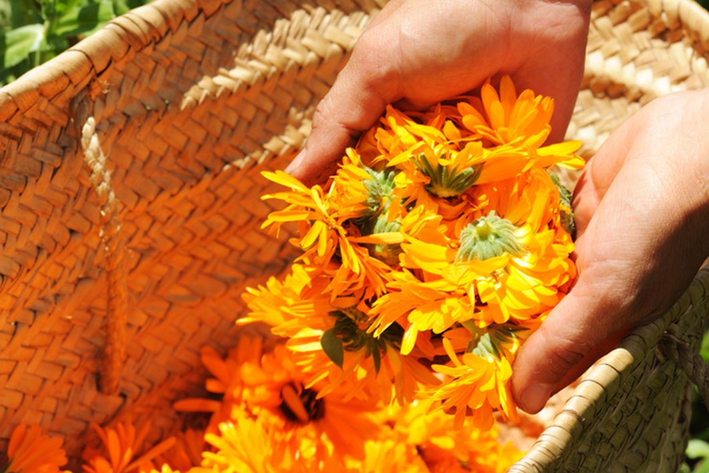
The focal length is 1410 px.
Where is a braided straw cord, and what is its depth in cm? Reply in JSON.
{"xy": [111, 258], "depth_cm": 72.5}
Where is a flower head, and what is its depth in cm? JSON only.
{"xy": [30, 464], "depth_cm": 73.2}
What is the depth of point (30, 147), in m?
0.69
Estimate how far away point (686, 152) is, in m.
0.59
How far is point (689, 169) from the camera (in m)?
0.58
